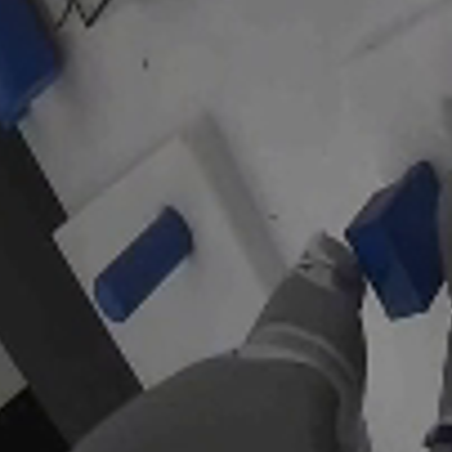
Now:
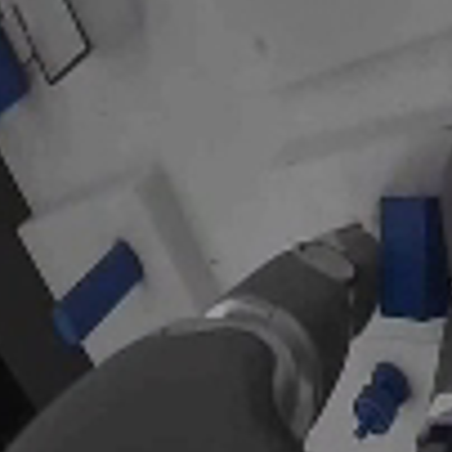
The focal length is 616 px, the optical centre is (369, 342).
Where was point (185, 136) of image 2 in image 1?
[240, 65]
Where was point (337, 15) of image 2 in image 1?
out of view
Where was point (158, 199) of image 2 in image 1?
[209, 145]
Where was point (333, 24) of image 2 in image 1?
out of view
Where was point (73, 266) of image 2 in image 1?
[115, 243]
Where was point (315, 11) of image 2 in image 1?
out of view
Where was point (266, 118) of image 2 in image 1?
[336, 14]
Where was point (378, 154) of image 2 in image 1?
out of view
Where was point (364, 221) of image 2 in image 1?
out of view
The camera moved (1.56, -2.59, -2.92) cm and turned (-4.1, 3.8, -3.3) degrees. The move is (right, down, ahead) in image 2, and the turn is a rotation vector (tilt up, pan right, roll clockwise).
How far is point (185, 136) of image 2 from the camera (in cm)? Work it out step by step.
Match in image 1: (240, 65)
Lens distortion: too large to triangulate
Estimated depth ≈ 19.5 cm
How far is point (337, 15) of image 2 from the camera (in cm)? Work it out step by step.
Match in image 1: out of view, so can't triangulate
Estimated depth ≈ 12.6 cm
